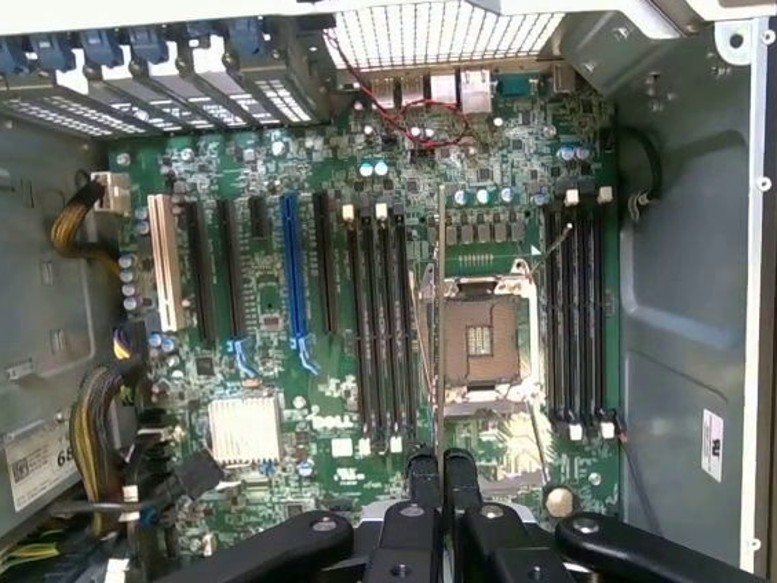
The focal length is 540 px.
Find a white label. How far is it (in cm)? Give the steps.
Location: (712, 423)
Opposite edges: (712, 412), (712, 477)
Apparent size = 477 - 412 = 65 px
Actual size ≈ 3.0 cm
Depth = focal length * actual size / apparent size = 540 * 3.0 / 65 = 24.9 cm
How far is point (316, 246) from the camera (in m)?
0.35
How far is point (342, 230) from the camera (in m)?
0.35
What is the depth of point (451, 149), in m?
0.34
